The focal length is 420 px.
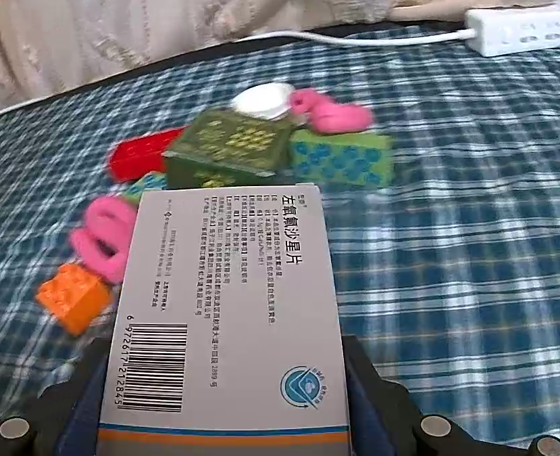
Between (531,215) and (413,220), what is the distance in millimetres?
72

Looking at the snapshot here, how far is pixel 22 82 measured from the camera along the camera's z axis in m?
0.551

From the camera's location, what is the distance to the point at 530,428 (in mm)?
130

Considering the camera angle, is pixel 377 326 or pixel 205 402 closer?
pixel 205 402

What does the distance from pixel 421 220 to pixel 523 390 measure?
10.8 centimetres

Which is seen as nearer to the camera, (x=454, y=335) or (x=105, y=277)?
(x=454, y=335)

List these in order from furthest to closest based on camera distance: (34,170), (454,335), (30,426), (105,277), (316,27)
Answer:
(316,27)
(34,170)
(105,277)
(454,335)
(30,426)

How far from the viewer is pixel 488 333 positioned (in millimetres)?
166

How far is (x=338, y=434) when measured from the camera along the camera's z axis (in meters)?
0.092

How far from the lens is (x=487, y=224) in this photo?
211mm

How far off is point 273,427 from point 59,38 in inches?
23.55

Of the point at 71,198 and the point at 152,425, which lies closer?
the point at 152,425

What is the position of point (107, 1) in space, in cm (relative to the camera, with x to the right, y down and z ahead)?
(-22.0, -30.4, 46.1)

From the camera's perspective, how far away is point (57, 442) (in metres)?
0.067

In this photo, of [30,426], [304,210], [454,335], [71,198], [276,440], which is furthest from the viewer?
[71,198]

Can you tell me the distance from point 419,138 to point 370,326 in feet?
0.510

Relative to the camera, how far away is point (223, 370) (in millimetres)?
102

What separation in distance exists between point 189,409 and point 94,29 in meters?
0.559

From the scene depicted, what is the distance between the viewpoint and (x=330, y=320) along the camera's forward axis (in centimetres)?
11.2

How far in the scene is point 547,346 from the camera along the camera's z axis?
0.153 metres

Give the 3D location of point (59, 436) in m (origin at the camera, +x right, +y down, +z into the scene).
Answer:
(-0.044, 0.043, 0.069)

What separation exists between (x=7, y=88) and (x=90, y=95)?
18.9 cm

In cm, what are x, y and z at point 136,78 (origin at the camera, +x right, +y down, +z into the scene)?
(-18.6, -20.0, 50.7)
